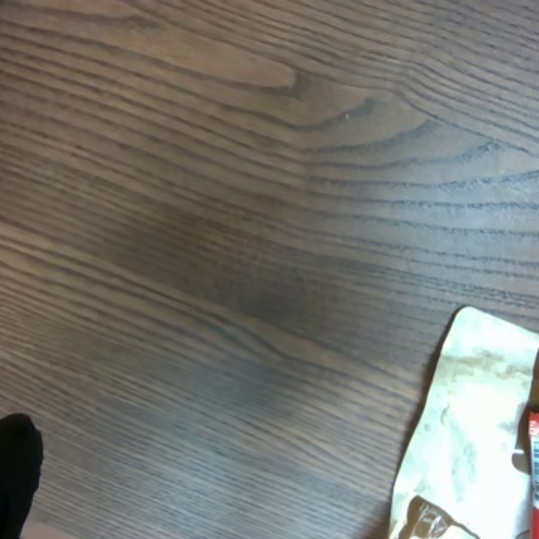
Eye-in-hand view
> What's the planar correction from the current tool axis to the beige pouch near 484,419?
Right: 9.9 cm and down: 10.4 cm
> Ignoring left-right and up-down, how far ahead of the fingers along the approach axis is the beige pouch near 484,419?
11.7 cm
